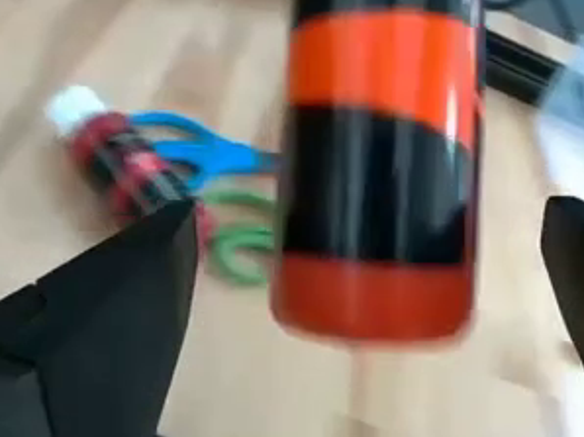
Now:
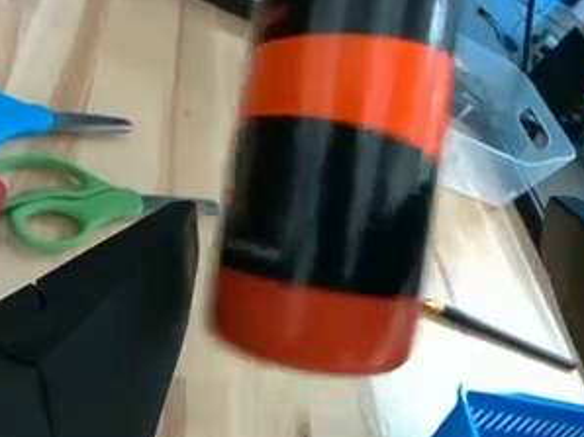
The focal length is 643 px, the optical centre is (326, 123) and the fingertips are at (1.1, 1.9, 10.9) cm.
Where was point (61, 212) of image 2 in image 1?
[262, 247]
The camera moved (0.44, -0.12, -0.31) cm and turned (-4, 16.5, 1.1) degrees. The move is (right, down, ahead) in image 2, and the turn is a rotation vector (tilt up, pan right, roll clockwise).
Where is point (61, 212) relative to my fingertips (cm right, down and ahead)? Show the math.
Same point in image 1: (262, 247)
Lens distortion: small
Corrected for the turn = (262, 247) rotated by (4, -16.5, -1.1) degrees = (68, 211)
Disparity in x = 68 - 61 = 7 px, too small to triangulate
Estimated depth ≈ 30.7 cm
Right of the camera = (x - centre x) · depth / focal length = (61 - 326) · 30.7 / 643 = -12.7 cm
Down from the camera = (y - centre y) · depth / focal length = (212 - 123) · 30.7 / 643 = 4.2 cm
From the fingertips = (right, down, depth) - fingertips = (-12.7, 4.2, 30.7) - (1.1, 1.9, 10.9) = (-13.8, 2.3, 19.8) cm
Would closing now pinch that exact spot? no
